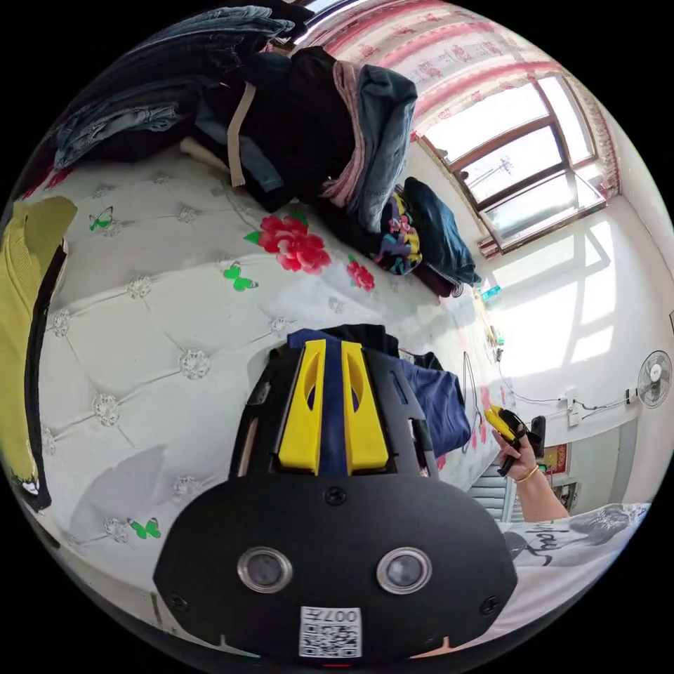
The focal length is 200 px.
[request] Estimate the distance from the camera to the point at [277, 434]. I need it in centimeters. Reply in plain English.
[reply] In this image, the depth of the point at [277, 434] is roughly 6.7 cm.
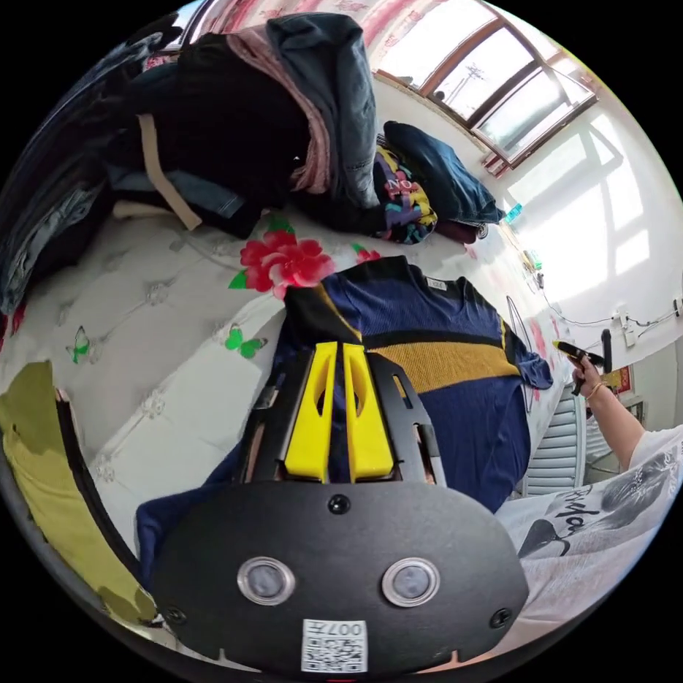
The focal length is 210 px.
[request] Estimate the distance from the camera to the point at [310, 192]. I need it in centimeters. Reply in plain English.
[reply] In this image, the depth of the point at [310, 192] is roughly 30.2 cm.
